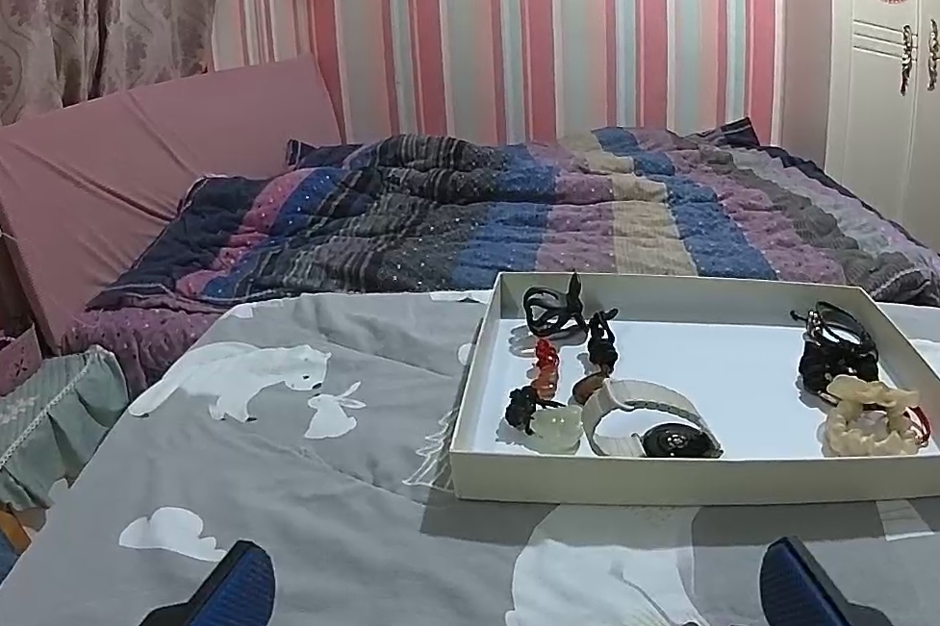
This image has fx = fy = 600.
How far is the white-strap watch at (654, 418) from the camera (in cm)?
38.2
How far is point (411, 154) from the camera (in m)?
1.784
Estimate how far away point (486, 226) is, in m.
1.419
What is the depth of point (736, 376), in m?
0.421
